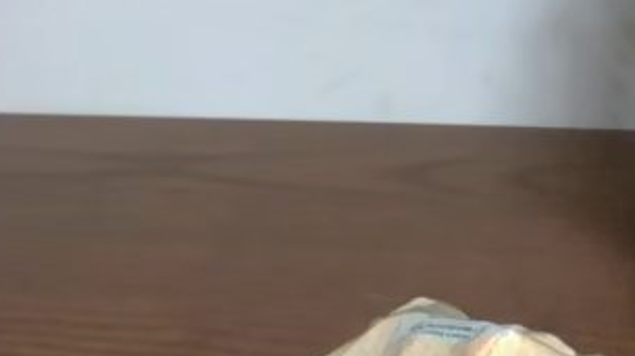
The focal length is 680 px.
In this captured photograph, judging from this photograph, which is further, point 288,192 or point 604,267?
point 288,192

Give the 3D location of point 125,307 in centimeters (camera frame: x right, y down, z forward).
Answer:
(-10.9, 7.5, 40.3)

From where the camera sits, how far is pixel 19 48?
66.0cm

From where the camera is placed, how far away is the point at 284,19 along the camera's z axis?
1.951ft

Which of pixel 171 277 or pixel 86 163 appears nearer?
pixel 171 277

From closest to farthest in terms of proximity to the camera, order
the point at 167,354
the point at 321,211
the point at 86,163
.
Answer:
the point at 167,354 → the point at 321,211 → the point at 86,163

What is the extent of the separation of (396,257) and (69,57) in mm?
386

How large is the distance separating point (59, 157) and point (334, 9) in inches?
10.16

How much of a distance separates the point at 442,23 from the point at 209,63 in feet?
0.686

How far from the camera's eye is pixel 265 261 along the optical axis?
434 mm

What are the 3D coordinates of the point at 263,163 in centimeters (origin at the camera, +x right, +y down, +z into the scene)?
(-4.2, -1.1, 56.3)

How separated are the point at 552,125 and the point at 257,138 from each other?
261 millimetres

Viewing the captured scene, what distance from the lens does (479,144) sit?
567mm

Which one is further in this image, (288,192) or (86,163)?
(86,163)

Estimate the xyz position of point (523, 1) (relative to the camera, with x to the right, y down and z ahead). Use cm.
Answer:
(16.8, -14.3, 54.3)

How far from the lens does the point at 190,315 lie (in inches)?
15.43

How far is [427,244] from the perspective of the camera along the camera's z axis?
0.437 m

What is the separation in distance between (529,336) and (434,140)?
0.322 meters

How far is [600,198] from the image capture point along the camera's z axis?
47.4cm

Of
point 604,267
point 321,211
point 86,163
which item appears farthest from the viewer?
point 86,163

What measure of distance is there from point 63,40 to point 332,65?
9.52 inches

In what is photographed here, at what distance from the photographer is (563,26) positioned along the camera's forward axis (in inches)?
21.45

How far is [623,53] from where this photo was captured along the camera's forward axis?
0.544m
